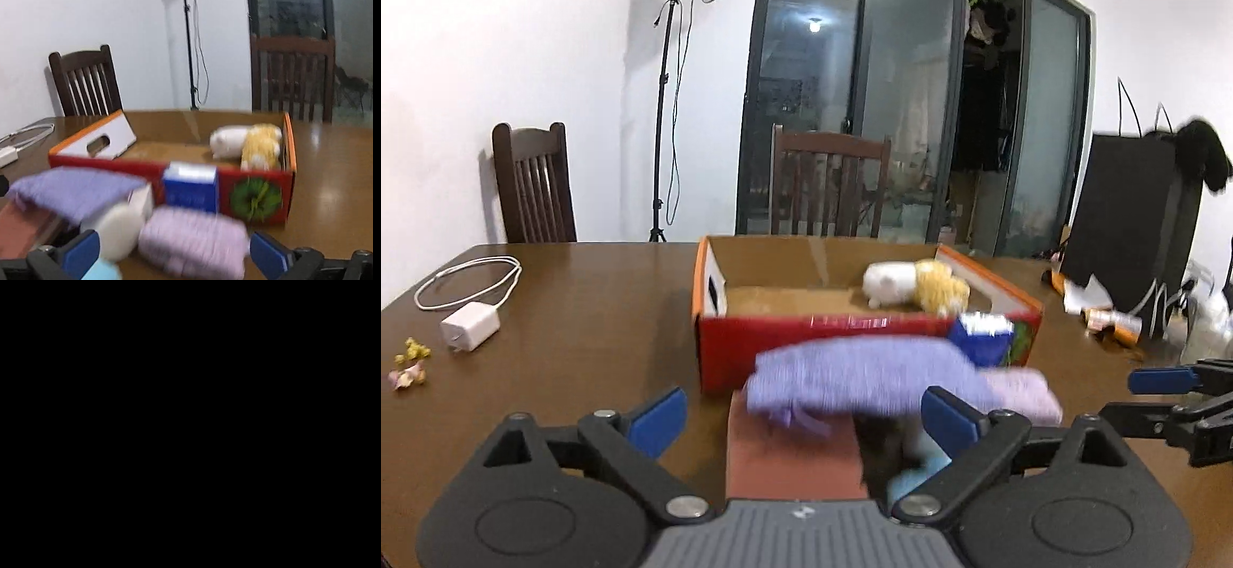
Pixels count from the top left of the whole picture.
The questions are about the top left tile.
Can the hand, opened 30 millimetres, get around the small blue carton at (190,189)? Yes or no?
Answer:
no
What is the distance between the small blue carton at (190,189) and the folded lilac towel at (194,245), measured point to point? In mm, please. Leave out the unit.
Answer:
55
